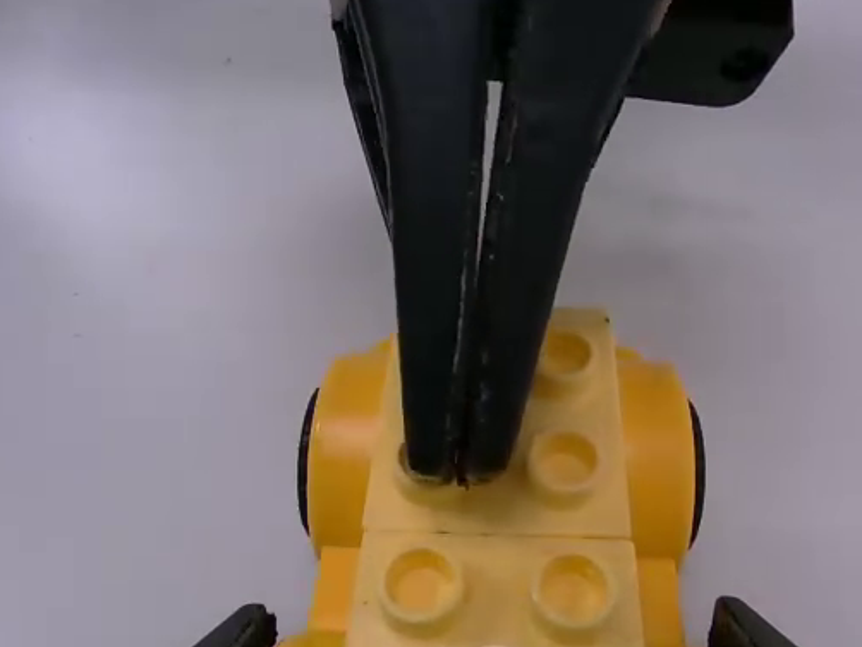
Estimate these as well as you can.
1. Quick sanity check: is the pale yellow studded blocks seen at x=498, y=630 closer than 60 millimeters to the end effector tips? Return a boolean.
True
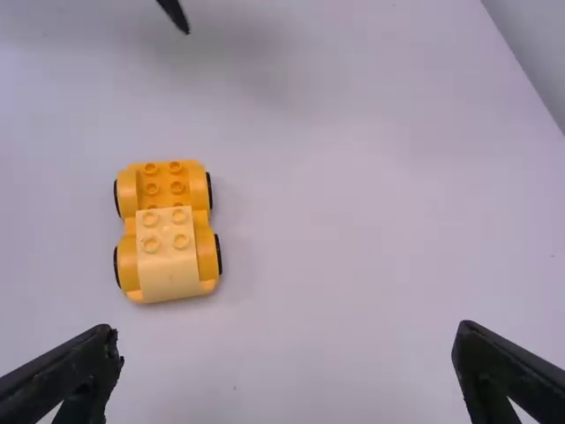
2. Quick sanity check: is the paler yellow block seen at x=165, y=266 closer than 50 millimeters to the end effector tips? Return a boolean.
False
